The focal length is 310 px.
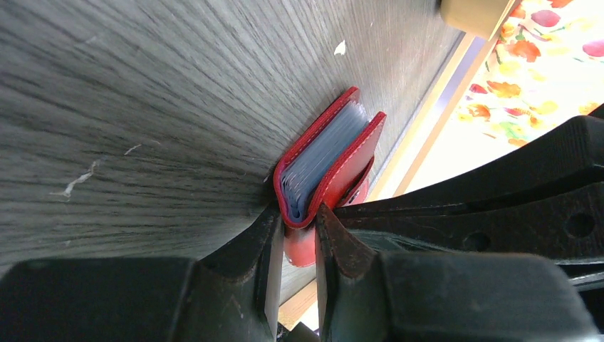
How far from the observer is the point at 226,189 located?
0.360 feet

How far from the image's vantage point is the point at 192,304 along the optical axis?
36 mm

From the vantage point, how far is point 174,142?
0.076 metres

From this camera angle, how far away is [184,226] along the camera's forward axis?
0.099 metres

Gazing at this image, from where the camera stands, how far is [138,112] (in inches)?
2.49

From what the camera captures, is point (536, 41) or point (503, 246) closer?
point (503, 246)

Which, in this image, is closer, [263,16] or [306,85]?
[263,16]

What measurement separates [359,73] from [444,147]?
532 mm

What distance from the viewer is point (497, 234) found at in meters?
0.111

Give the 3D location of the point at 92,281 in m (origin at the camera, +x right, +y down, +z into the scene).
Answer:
(-0.022, 0.011, 0.032)

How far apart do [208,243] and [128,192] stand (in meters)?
0.052

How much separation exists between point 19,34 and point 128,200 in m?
0.041

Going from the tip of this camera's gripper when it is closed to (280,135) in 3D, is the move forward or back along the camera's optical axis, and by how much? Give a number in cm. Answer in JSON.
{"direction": "back", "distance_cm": 2.7}

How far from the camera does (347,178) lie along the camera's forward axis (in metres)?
0.149

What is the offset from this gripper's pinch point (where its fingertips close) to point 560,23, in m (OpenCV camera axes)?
(0.286, -0.181, 0.184)

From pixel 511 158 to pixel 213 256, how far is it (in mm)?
115

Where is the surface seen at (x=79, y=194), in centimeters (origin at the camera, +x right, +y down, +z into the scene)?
(-4.5, 0.4, 6.2)

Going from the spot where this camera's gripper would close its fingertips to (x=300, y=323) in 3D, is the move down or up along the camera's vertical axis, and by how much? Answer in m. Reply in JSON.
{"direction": "down", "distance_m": 0.161}

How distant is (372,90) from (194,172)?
145 millimetres

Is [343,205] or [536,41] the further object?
[536,41]

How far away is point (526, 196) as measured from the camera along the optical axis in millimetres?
111

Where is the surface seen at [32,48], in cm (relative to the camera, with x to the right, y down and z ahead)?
(-3.9, -1.8, 4.4)

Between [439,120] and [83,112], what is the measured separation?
42.6cm

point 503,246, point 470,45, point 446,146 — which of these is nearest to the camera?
point 503,246

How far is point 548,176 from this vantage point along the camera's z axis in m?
0.104

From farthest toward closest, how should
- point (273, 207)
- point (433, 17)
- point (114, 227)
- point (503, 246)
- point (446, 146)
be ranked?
point (446, 146)
point (433, 17)
point (273, 207)
point (503, 246)
point (114, 227)

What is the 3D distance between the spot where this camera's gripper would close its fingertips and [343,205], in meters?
0.032
